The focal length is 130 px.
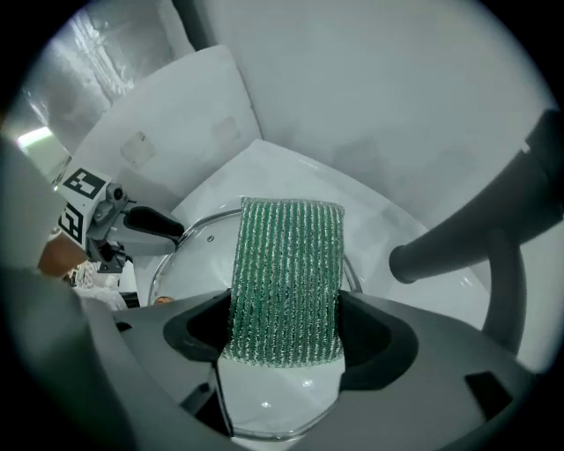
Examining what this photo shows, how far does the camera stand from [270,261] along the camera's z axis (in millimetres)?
80

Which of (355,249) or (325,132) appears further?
(325,132)

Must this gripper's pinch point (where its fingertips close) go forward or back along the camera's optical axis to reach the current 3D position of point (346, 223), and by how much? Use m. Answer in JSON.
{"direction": "forward", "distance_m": 0.052}

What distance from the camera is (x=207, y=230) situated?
0.20m

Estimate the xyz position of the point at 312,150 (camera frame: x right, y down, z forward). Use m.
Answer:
(0.057, -0.149, 0.240)

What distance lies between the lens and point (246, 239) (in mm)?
88

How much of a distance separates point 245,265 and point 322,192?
14.9 centimetres

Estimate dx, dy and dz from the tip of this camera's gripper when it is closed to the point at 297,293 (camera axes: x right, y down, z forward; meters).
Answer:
(0.015, -0.014, -0.036)

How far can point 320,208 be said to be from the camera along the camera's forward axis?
0.10 metres

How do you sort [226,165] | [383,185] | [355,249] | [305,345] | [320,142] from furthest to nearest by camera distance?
[226,165], [320,142], [383,185], [355,249], [305,345]

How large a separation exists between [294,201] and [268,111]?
27.4 centimetres

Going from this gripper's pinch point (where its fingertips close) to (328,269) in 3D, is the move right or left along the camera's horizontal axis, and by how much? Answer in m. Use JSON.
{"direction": "right", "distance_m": 0.034}

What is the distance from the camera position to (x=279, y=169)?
21.9 cm

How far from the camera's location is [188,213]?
0.22 metres

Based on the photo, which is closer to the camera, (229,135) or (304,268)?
(304,268)

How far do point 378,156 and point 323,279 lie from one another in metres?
0.18

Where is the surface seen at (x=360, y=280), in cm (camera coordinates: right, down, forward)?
(8.4, 6.0, 12.7)

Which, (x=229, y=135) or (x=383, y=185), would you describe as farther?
(x=229, y=135)

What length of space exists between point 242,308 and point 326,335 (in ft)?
0.17

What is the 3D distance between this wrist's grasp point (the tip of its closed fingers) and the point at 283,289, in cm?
3.9

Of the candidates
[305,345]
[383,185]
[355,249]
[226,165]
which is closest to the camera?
[305,345]

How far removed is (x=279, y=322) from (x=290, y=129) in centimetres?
30.7

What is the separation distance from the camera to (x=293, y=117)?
210mm

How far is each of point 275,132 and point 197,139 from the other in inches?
6.89

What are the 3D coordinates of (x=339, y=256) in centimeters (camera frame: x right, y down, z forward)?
(3.6, 2.0, 8.1)

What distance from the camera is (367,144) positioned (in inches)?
5.95

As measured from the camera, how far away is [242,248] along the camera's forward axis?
0.09 metres
